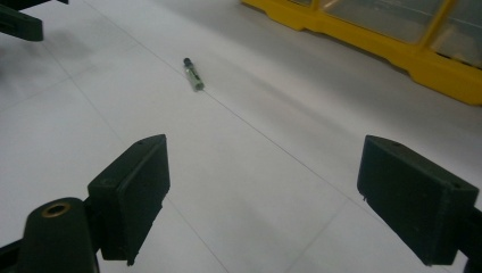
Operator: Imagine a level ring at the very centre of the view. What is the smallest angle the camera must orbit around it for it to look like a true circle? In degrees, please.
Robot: 37
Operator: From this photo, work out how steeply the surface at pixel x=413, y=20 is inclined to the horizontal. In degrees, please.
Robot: 81
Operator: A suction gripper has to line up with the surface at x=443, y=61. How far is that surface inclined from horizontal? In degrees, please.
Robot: 8
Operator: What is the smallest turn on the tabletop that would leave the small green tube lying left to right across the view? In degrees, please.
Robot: 65
